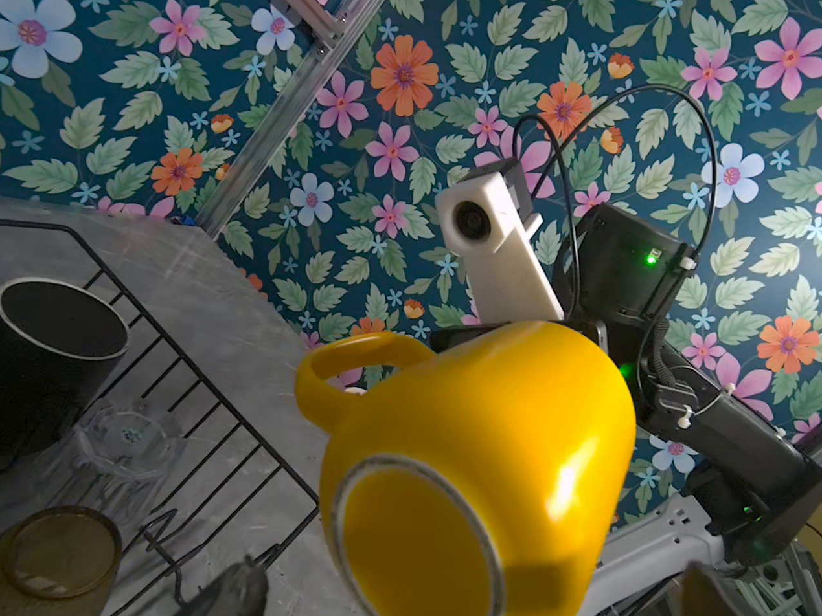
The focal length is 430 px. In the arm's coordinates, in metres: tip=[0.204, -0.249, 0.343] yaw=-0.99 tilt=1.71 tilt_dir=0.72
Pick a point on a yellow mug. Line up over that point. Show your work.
Yellow mug: at (468, 486)
Where the gripper would land: below the image
Offset right in the image ≈ -0.012 m
Offset up in the image ≈ 0.009 m
Image right, in the arm's axes = (cos(yaw), sin(yaw)) = (cos(-0.99), sin(-0.99)) = (0.549, -0.836)
Image up, in the arm's axes = (-sin(yaw), cos(yaw)) = (0.836, 0.549)
Move = offset right · image right + offset up · image up = -0.012 · (0.549, -0.836) + 0.009 · (0.836, 0.549) = (0.001, 0.015) m
Target = tip + move = (0.204, -0.249) + (0.001, 0.015) = (0.205, -0.234) m
Distance to move = √(0.001² + 0.015²) = 0.015 m
Already lined up (within 0.02 m)? 0.015 < 0.02, so yes
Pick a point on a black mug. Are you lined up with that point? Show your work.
Black mug: at (43, 358)
Where the gripper would land: below the image
Offset right in the image ≈ -0.201 m
Offset up in the image ≈ 0.200 m
Image right, in the arm's axes = (cos(yaw), sin(yaw)) = (cos(-0.99), sin(-0.99)) = (0.549, -0.836)
Image up, in the arm's axes = (-sin(yaw), cos(yaw)) = (0.836, 0.549)
Move = offset right · image right + offset up · image up = -0.201 · (0.549, -0.836) + 0.200 · (0.836, 0.549) = (0.057, 0.278) m
Target = tip + move = (0.204, -0.249) + (0.057, 0.278) = (0.261, 0.029) m
Distance to move = √(0.057² + 0.278²) = 0.284 m
Lined up (within 0.02 m)? 0.284 ≥ 0.02, so no
